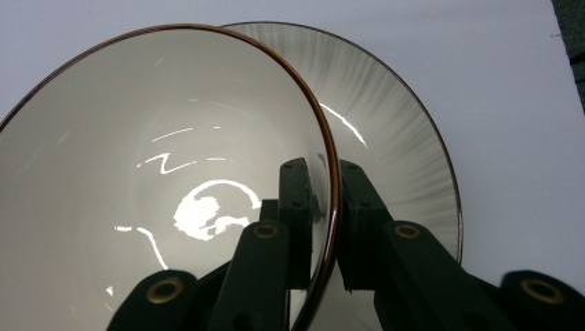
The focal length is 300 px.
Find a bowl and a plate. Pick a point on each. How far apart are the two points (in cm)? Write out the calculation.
Bowl: pixel (138, 138), depth ≈ 10.9 cm
Plate: pixel (385, 104), depth ≈ 12.8 cm
Difference across the image ≈ 9.7 cm
Depth difference = 12.8 - 10.9 = 1.9 cm
Total distance = √(difference across the image² + depth difference²) = √(9.7² + 1.9²) = 9.9 cm
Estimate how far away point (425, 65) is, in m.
0.152
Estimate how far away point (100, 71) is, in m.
0.087
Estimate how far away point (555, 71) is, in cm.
13.7
